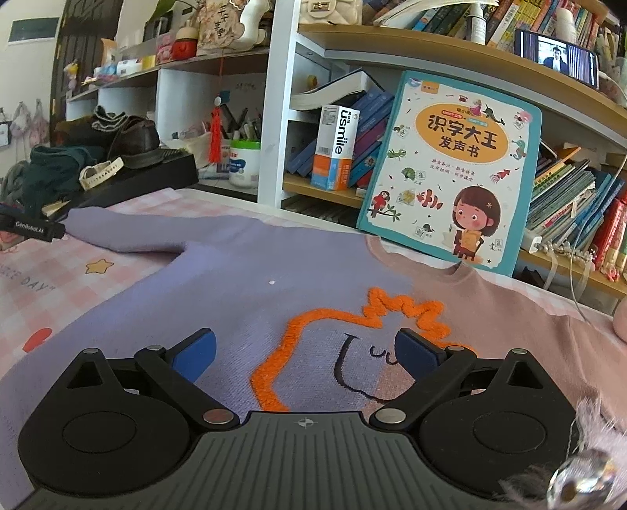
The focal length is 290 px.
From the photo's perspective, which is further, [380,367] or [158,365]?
[380,367]

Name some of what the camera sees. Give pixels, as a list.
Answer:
- pink checked tablecloth (35, 283)

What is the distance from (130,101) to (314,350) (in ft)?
3.782

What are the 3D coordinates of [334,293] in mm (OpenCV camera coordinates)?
(28, 28, 261)

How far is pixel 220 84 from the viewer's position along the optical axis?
78.0 cm

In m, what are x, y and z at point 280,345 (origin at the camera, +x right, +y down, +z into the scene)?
(-0.016, 0.057, 0.194)

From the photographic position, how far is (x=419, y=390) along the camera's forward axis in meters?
0.065

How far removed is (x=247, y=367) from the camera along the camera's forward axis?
0.168m

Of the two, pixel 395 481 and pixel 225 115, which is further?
pixel 225 115

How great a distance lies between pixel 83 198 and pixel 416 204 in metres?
0.547

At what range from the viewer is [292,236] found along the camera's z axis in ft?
1.189

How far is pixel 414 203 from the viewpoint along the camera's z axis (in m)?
0.391

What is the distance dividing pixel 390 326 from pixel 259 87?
0.779 metres

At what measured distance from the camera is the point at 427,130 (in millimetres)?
378

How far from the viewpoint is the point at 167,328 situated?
0.191 m

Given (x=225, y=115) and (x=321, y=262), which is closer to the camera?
(x=321, y=262)

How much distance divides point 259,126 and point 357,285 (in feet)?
1.745

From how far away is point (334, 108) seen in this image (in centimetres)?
41.7
